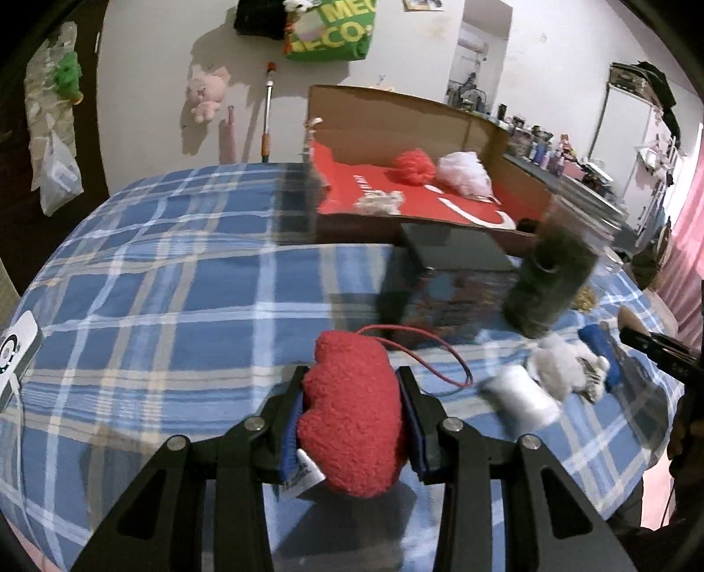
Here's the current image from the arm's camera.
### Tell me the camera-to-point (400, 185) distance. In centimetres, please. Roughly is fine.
about 36 cm

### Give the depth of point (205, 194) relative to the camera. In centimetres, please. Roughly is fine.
about 29 cm

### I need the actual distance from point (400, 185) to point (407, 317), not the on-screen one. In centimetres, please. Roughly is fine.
about 29 cm

